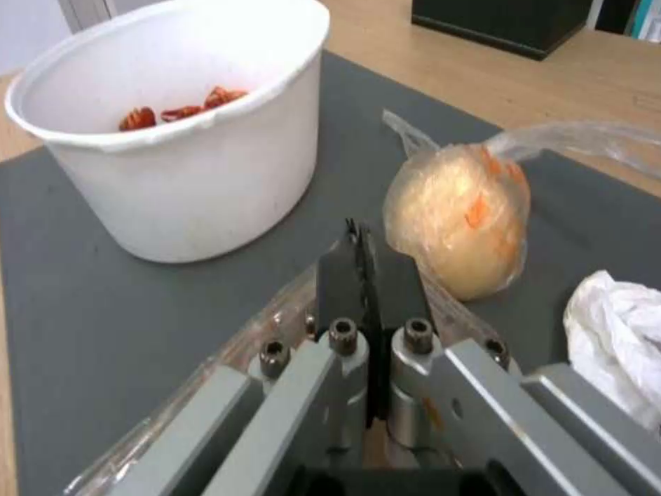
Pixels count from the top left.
Prompt: camera to the spot at (410, 139) distance pls
Answer in cm.
Response: 32.4 cm.

Prompt: Looking at this photo, what's the depth of the spot at (65, 256)? Answer in cm.
Response: 26.8 cm.

Prompt: The spot at (222, 268) — depth? Answer in cm.
Response: 24.9 cm.

Prompt: What's the distance to the spot at (209, 450) from the camera position? Answer in cm.
Response: 6.3 cm.

Prompt: Kindly provide the distance between the spot at (410, 139) and the spot at (209, 450). Answer in cm.
Response: 29.8 cm.

Prompt: Using depth, how far is the spot at (544, 26) from the spot at (207, 66)? Answer in cm.
Response: 40.4 cm.

Prompt: please estimate depth for the spot at (544, 26)
Answer in cm.
Response: 41.5 cm.

Prompt: please estimate depth for the spot at (207, 66)
Answer in cm.
Response: 37.8 cm.

